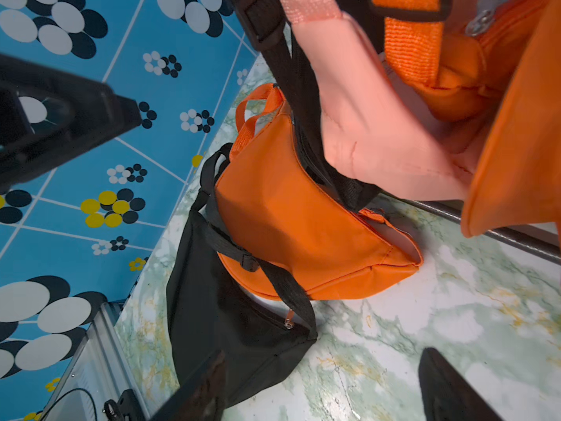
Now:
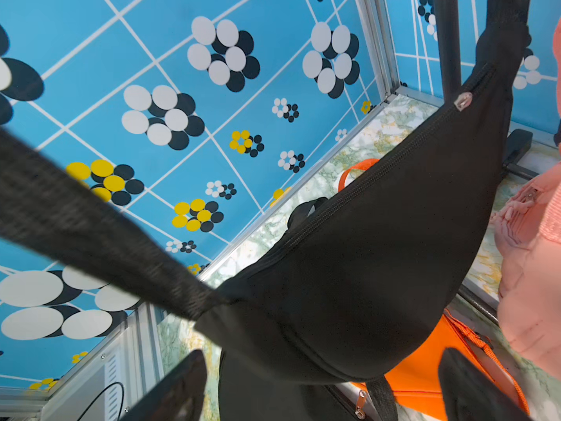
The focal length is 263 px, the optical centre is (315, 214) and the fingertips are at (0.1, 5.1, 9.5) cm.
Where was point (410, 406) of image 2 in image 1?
[326, 298]
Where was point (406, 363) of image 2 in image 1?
[310, 260]
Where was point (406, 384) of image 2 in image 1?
[315, 280]
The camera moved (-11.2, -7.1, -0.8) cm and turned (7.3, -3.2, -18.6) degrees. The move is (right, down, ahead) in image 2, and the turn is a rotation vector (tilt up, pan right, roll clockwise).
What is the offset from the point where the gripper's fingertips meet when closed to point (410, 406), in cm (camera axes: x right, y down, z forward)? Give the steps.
Same point in image 1: (326, 298)
Lens distortion: small
Without the rotation = (326, 298) rotated by (-7.3, 3.2, 18.6) degrees = (307, 338)
Disparity in x = 307 - 410 = -103 px
Pixels from centre = 307 - 315 = -8 px
Depth = (focal length × move right - pixels from centre × move ahead) / disparity = (263 × (-11.2) - (-8) × (-0.8)) / (-103) = (-2945.6 - 6.4) / (-103) = -2952 / (-103) = 28.7 cm
Right of the camera ≈ 10.3 cm
Down from the camera ≈ 19.6 cm
Offset = (right, down, depth) - fingertips = (10.3, 19.6, 28.7) - (0.1, 5.1, 9.5) = (10.2, 14.5, 19.2) cm
Would closing now pinch that exact spot? no
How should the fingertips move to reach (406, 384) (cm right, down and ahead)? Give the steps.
Same point in image 1: (315, 280)
Lens distortion: small
Without the rotation = (315, 280) rotated by (-7.3, 3.2, 18.6) degrees = (302, 315)
Disparity in x = 302 - 406 = -104 px
Pixels from centre = 302 - 315 = -13 px
Depth = (focal length × move right - pixels from centre × move ahead) / disparity = (263 × (-11.2) - (-13) × (-0.8)) / (-104) = (-2945.6 - 10.4) / (-104) = -2956 / (-104) = 28.4 cm
Right of the camera ≈ 9.8 cm
Down from the camera ≈ 17.2 cm
Offset = (right, down, depth) - fingertips = (9.8, 17.2, 28.4) - (0.1, 5.1, 9.5) = (9.7, 12.1, 18.9) cm
Would closing now pinch that exact spot? no
